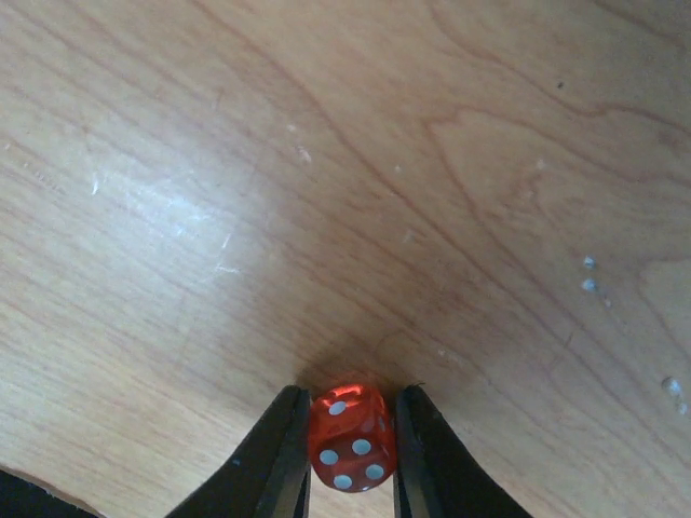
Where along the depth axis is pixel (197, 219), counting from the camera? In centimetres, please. 8.4 centimetres
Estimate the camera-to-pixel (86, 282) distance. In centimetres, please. 9.0 centimetres
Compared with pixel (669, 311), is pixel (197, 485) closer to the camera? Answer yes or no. No
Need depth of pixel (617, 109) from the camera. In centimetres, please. 7.4 centimetres
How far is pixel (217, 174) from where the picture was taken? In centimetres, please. 8.1 centimetres
